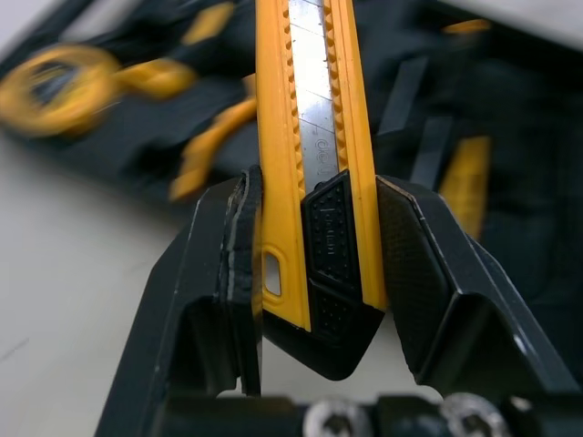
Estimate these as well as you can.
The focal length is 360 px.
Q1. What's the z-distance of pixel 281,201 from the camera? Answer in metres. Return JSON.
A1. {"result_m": 0.094}

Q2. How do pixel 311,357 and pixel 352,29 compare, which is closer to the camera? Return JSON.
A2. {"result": "pixel 311,357"}

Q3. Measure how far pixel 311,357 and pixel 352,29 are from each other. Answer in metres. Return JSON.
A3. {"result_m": 0.098}

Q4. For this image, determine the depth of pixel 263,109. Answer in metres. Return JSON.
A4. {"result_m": 0.104}

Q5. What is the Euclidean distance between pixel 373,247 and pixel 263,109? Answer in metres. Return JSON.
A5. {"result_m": 0.051}

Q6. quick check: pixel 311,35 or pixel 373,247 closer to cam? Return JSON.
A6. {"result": "pixel 373,247"}

